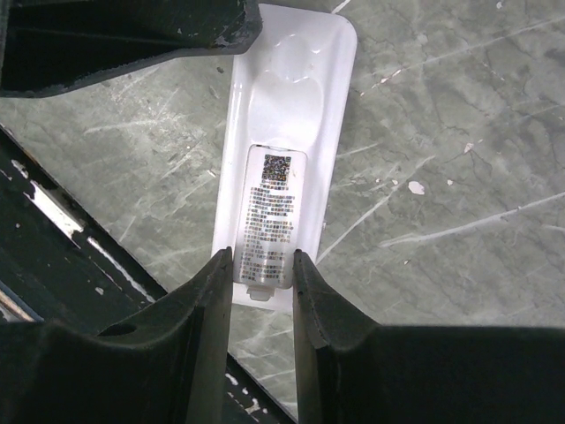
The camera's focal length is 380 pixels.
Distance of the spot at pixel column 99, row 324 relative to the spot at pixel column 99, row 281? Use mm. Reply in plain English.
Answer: Just about 27 mm.
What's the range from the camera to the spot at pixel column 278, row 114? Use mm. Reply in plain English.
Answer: The depth is 152 mm.
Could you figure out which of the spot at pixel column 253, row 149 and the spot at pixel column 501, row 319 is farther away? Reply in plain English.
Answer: The more distant is the spot at pixel column 501, row 319.
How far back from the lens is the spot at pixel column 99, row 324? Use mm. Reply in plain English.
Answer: Depth: 213 mm.
